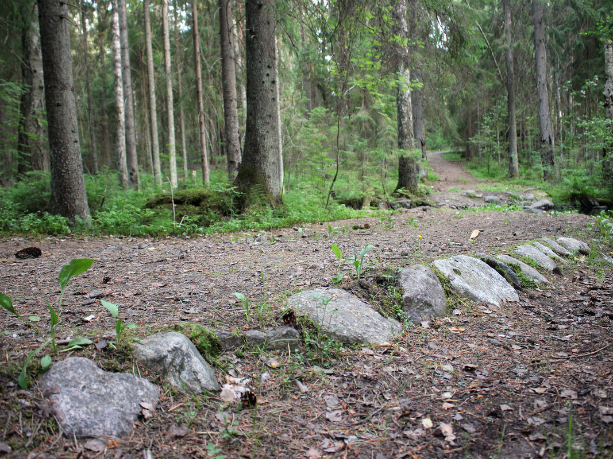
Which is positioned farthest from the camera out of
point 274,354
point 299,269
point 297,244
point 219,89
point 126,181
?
point 219,89

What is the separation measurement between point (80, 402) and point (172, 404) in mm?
381

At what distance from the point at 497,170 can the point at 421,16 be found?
19.1m

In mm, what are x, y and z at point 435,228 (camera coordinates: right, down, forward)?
(2099, -14, 5857)

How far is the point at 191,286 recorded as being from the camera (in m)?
3.20

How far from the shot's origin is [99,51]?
73.5 ft

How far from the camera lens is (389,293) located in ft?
9.26

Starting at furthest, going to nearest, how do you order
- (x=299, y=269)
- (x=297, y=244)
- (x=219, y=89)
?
1. (x=219, y=89)
2. (x=297, y=244)
3. (x=299, y=269)

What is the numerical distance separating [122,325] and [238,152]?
8188mm

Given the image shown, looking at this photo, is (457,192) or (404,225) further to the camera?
(457,192)

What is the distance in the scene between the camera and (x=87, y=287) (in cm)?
318

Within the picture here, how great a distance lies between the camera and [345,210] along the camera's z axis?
314 inches

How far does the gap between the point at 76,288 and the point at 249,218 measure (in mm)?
3590

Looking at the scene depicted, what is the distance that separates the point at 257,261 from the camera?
3969 mm

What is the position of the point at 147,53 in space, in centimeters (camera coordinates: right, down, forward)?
(-593, -659, 1368)

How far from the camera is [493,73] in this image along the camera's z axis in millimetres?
21943

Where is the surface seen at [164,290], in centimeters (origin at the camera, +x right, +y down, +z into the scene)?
(-122, 52, 314)

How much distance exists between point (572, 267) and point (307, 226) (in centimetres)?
389

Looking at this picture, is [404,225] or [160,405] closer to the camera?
[160,405]

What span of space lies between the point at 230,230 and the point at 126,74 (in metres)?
12.0

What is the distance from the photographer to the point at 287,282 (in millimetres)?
3113

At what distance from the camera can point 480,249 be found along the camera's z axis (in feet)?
13.5

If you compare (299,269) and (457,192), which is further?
(457,192)
